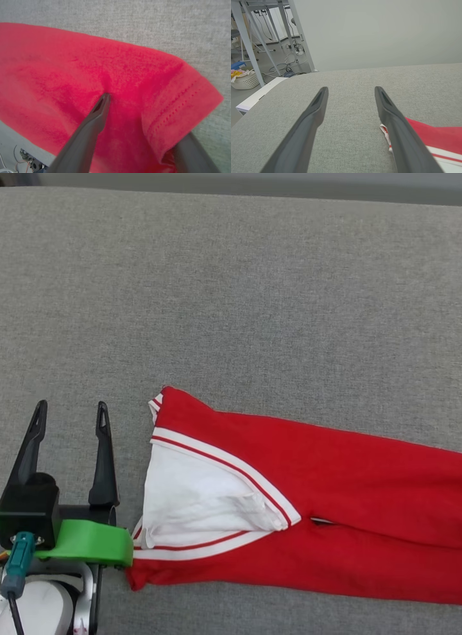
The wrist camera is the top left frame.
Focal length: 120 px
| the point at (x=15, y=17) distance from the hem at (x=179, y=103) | 228 mm |
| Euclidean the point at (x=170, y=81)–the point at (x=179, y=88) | 8 mm |
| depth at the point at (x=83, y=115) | 128 mm |
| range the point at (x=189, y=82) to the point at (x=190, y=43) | 27 mm |
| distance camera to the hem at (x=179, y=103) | 74 mm |
